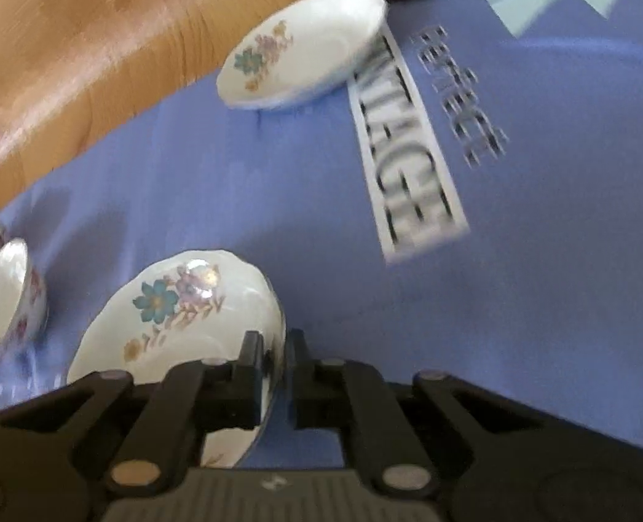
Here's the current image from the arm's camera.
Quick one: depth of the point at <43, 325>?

Looks like 25.8 centimeters.

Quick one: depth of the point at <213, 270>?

Looks like 17.7 centimeters.

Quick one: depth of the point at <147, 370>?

Looks like 17.4 centimeters.

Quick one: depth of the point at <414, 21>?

Looks like 24.1 centimeters.

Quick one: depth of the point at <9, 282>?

Looks like 26.9 centimeters.

